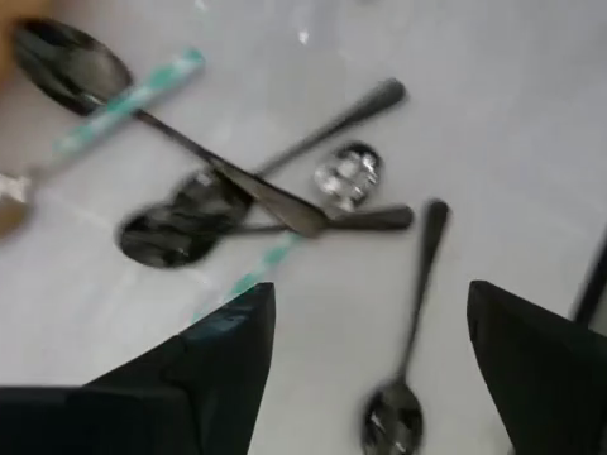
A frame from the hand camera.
**Question:** How much should the end effector move right or left, up or down, and forward or back to get to the striped teal-and-white handle at (175, 73)?
[a] right by 10.3 centimetres, up by 6.1 centimetres, forward by 16.6 centimetres [b] left by 10.3 centimetres, up by 6.1 centimetres, forward by 16.6 centimetres [c] right by 10.3 centimetres, down by 6.1 centimetres, forward by 16.6 centimetres [d] left by 10.3 centimetres, down by 6.1 centimetres, forward by 16.6 centimetres
**Answer:** b

**Question:** Which side of the fingers is the dark spoon at (393, 415) on, and how far over?
[a] right by 2.8 centimetres [b] left by 2.8 centimetres
**Answer:** a

**Question:** Check the wrist cam and decide if the hand goes up or down to aim at the dark spoon at (393, 415).
[a] up [b] down
**Answer:** b

**Question:** How far in front of the tool tip does the dark spoon at (393, 415) sit along the approach axis, ignoring sideways offset?
[a] 16.3 centimetres [b] 9.4 centimetres [c] 28.3 centimetres [d] 49.2 centimetres
**Answer:** b

